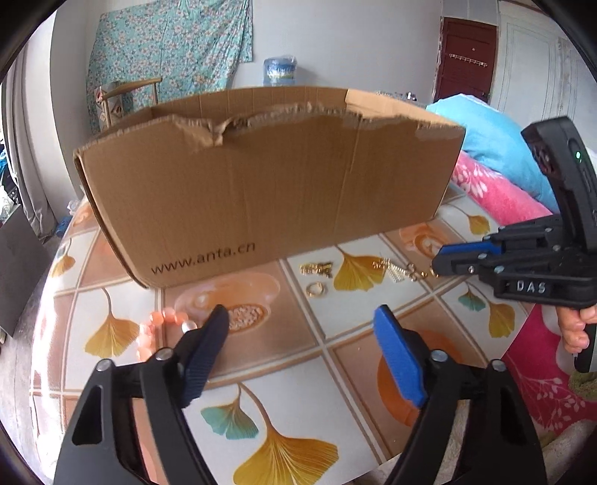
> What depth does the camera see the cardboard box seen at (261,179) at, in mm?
119 mm, roughly.
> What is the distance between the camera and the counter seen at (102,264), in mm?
Roughly 156 mm.
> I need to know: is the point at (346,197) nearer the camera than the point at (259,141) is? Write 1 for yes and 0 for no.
0
